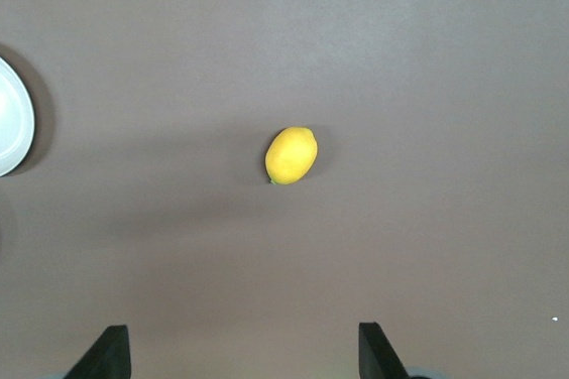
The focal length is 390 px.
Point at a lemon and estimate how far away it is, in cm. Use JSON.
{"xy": [292, 152], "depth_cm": 52.3}
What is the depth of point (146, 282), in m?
0.638
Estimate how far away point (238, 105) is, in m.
0.558
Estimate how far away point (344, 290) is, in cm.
63.7
